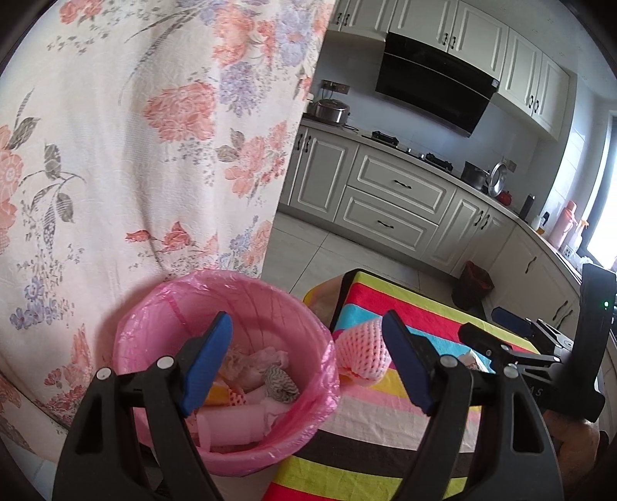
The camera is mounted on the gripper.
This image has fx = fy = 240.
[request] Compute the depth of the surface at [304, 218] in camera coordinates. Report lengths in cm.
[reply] The surface at [304, 218] sits about 190.1 cm away.
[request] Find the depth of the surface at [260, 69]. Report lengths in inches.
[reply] Roughly 10.4 in.
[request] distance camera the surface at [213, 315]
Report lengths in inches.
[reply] 13.2 in from the camera.
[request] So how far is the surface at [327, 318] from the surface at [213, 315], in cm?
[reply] That's roughly 36.5 cm.
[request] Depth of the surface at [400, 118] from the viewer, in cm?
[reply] Estimated at 168.5 cm.
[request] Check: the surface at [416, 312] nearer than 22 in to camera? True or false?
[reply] true
